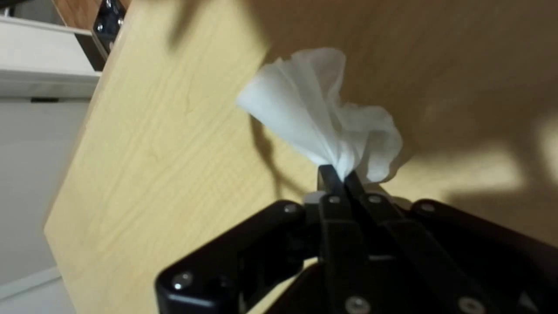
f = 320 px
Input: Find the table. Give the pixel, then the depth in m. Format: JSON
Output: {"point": [144, 183], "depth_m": 0.313}
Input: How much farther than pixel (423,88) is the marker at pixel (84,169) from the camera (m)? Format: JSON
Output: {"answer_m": null}
